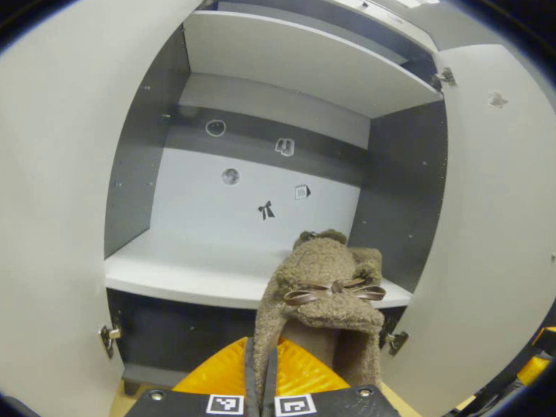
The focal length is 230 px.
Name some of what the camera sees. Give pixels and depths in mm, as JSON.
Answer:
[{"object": "brown fuzzy shoe", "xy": [327, 298], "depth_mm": 125}]

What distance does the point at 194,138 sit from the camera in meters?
0.469

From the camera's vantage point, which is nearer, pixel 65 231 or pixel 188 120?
pixel 65 231

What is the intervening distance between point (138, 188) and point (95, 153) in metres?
0.185

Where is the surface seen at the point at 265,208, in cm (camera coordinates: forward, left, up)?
(51.1, 2.7, 0.1)

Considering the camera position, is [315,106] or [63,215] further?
[315,106]

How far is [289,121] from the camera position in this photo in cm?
51.8

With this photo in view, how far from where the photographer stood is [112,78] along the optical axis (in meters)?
0.142

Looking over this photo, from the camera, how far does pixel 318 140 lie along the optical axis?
53.5 cm

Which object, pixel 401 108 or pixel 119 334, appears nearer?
pixel 119 334

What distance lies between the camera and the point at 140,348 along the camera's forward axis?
275 mm

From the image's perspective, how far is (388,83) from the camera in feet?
1.150

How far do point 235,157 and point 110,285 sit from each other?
0.387 metres

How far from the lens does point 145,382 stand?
0.653 ft

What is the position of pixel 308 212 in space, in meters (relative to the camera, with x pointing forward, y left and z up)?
(0.532, -0.072, -0.010)

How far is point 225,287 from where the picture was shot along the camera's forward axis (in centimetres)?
26.9

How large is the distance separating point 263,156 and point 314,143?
132 millimetres

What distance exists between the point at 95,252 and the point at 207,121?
404 mm
